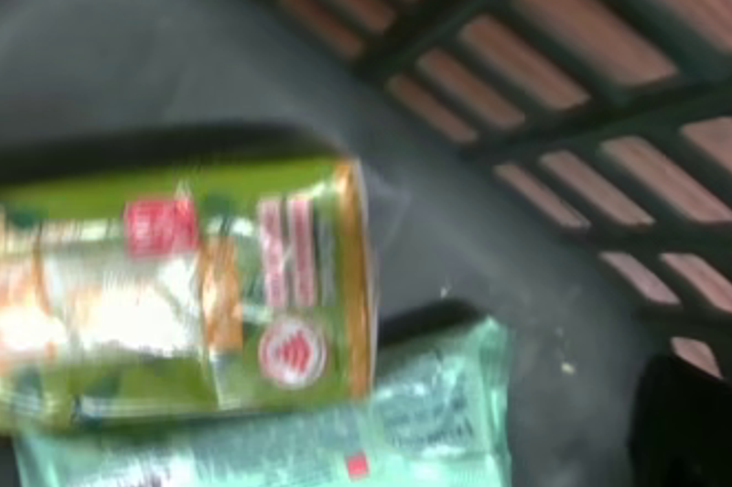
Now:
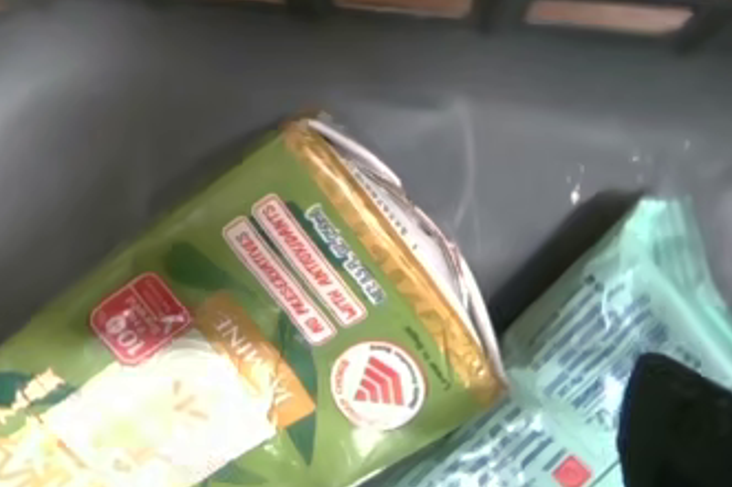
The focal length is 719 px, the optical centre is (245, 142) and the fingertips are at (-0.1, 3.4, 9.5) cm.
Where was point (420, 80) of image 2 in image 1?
[399, 162]
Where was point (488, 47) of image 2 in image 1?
[456, 170]
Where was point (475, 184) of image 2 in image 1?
[387, 248]
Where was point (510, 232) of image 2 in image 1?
[390, 293]
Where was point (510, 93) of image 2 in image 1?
[447, 204]
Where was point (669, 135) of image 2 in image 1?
[518, 286]
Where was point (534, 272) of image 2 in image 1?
[390, 327]
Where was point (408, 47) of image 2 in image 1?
[408, 136]
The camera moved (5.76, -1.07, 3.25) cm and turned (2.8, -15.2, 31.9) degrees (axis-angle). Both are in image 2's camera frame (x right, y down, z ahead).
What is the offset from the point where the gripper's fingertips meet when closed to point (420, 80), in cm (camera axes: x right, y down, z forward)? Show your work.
Same point in image 1: (399, 162)
Lens distortion: small
Corrected for the turn = (399, 162) rotated by (-2.8, 15.2, -31.9) degrees = (601, 51)
Disparity in x = 601 − 420 = 181 px
Pixels from centre = 601 − 245 = 356 px
Depth = (focal length × move right − pixels from centre × move ahead) ÷ disparity = (719 × 5.76 − 356 × 3.25) ÷ 181 = (4141.44 − 1157) ÷ 181 = 2984.44 ÷ 181 = 16.5 cm
Right of the camera = (x − centre x) × depth ÷ focal length = (420 − 245) × 16.5 ÷ 719 = 4.0 cm
Down from the camera = (y − centre y) × depth ÷ focal length = (80 − 142) × 16.5 ÷ 719 = -1.4 cm
From the fingertips = (right, down, depth) − fingertips = (4.0, -1.4, 16.5) − (-0.1, 3.4, 9.5) = (4.1, -4.8, 7.0) cm
Between the fingers? no
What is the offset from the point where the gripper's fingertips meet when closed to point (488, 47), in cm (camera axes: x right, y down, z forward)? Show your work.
Same point in image 1: (456, 170)
Lens distortion: small
Corrected for the turn = (456, 170) rotated by (-2.8, 15.2, -31.9) degrees = (666, 23)
Disparity in x = 666 − 488 = 178 px
Pixels from centre = 666 − 245 = 421 px
Depth = (focal length × move right − pixels from centre × move ahead) ÷ disparity = (719 × 5.76 − 421 × 3.25) ÷ 178 = (4141.44 − 1368.25) ÷ 178 = 2773.19 ÷ 178 = 15.6 cm
Right of the camera = (x − centre x) × depth ÷ focal length = (488 − 245) × 15.6 ÷ 719 = 5.3 cm
Down from the camera = (y − centre y) × depth ÷ focal length = (47 − 142) × 15.6 ÷ 719 = -2.1 cm
From the fingertips = (right, down, depth) − fingertips = (5.3, -2.1, 15.6) − (-0.1, 3.4, 9.5) = (5.4, -5.5, 6.1) cm
Between the fingers? no
